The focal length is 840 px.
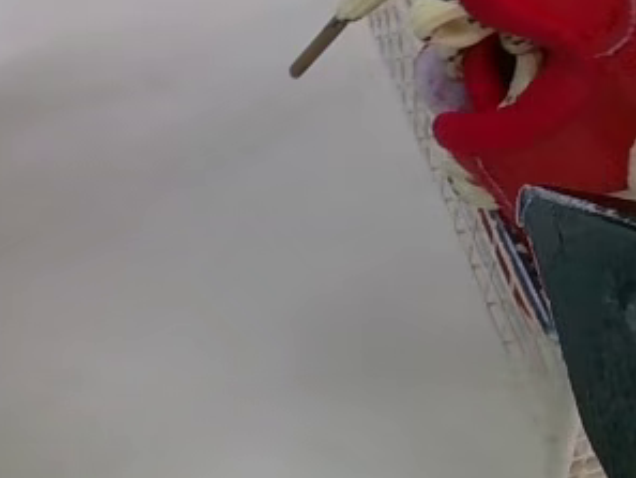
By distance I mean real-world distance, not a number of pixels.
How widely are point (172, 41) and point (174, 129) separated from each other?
5.4 cm

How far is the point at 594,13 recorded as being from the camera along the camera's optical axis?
0.110 metres

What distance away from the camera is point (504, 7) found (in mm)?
112

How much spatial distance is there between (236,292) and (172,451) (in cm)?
6.0

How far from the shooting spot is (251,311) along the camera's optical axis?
29.5 cm

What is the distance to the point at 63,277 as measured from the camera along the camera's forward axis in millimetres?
316

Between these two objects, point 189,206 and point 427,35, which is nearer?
point 427,35

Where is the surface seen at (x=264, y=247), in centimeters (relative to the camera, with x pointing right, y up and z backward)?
(-2.1, -0.3, -30.8)

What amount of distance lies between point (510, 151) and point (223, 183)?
20.4 cm

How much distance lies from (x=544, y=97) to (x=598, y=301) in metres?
0.041

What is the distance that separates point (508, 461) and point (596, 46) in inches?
6.76

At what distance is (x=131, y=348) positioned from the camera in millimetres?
295

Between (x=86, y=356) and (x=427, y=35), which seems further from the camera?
(x=86, y=356)

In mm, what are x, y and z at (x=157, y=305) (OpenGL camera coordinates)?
(-60, -24, -303)

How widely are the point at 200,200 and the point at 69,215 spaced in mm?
56

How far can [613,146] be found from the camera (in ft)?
0.403

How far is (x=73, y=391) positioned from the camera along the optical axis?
11.41 inches

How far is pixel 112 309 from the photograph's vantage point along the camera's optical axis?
30.5 cm

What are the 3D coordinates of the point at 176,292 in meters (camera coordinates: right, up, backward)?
(-0.053, -0.019, -0.304)

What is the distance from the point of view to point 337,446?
266 millimetres

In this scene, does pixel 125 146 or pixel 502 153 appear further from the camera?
pixel 125 146
